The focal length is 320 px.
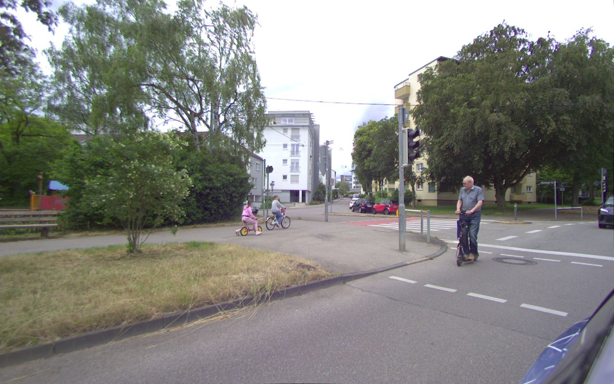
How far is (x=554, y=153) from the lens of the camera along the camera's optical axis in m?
27.8

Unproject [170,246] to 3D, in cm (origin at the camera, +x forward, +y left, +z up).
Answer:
(822, 343, -144)

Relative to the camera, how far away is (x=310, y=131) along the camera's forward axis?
211 ft

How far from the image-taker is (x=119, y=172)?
6.84m

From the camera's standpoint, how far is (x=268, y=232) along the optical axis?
453 inches

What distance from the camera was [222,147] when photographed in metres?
17.3

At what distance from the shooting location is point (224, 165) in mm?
15822

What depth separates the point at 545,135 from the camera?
26.3m

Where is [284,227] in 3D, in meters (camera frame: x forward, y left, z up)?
(13.08, 0.75, -1.54)

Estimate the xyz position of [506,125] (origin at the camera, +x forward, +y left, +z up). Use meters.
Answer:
(25.09, -16.11, 4.75)

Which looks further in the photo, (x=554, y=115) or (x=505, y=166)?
(x=505, y=166)

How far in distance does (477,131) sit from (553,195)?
136 ft

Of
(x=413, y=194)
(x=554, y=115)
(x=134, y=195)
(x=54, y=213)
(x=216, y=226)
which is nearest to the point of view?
(x=134, y=195)

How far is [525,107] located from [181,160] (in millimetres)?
25238

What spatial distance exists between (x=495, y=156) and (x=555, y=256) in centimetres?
2378

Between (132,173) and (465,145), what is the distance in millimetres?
30559

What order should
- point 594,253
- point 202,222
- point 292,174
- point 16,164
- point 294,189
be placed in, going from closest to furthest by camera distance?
point 594,253
point 202,222
point 16,164
point 292,174
point 294,189

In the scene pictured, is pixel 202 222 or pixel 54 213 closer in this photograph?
pixel 54 213

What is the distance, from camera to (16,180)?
71.6ft

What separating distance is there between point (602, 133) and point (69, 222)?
35.7 m

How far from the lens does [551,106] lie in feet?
80.8

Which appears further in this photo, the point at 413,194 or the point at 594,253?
the point at 413,194

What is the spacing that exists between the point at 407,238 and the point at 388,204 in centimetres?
2167
